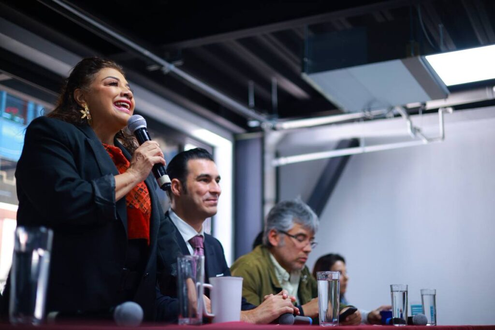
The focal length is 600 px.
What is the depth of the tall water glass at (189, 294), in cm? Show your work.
Edge pixels: (190, 255), (191, 325)
Actual size ≈ 14.5 cm
Size in pixels = √((191 - 190)² + (325 - 255)²) = 70 px
Depth = focal length × actual size / size in pixels = 600 × 14.5 / 70 = 124.3 cm
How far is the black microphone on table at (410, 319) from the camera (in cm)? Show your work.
Edge pixels: (386, 320), (427, 320)
Actual size ≈ 14.8 cm
Size in pixels = 427 - 386 = 41 px
Depth = focal length × actual size / size in pixels = 600 × 14.8 / 41 = 216.6 cm
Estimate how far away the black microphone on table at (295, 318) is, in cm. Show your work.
Edge pixels: (275, 320), (312, 320)
Actual size ≈ 11.6 cm
Size in pixels = 312 - 275 = 37 px
Depth = focal length × actual size / size in pixels = 600 × 11.6 / 37 = 188.1 cm
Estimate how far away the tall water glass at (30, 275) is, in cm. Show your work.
Edge pixels: (34, 227), (24, 323)
Actual size ≈ 16.6 cm
Size in pixels = √((34 - 24)² + (323 - 227)²) = 97 px
Depth = focal length × actual size / size in pixels = 600 × 16.6 / 97 = 102.7 cm
